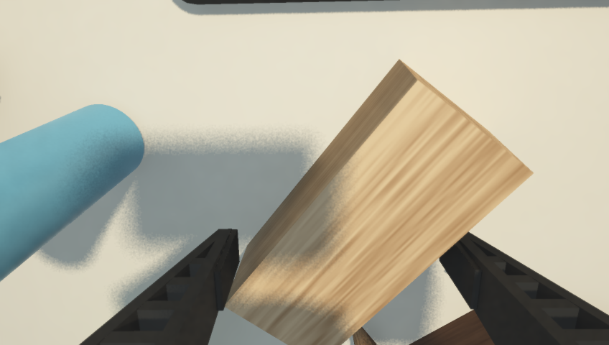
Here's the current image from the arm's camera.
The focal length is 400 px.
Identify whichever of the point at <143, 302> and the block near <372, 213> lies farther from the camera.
the block near <372, 213>
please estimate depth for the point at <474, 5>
about 11.5 cm
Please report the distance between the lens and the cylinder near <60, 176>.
about 10.1 cm
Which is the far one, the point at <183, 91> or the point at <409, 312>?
the point at <409, 312>
